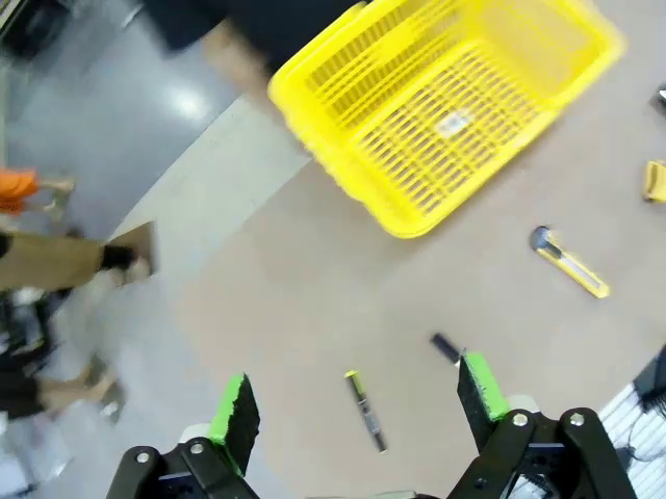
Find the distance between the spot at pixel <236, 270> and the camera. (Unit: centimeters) 61 centimeters.
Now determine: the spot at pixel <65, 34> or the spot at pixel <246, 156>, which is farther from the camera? The spot at pixel <65, 34>.
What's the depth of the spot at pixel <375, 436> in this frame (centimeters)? 51 centimeters.
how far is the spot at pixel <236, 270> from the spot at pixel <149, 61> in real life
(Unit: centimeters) 221 centimeters.
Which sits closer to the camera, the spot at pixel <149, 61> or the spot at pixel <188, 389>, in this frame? The spot at pixel <188, 389>.
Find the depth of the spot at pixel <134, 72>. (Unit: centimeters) 210 centimeters.
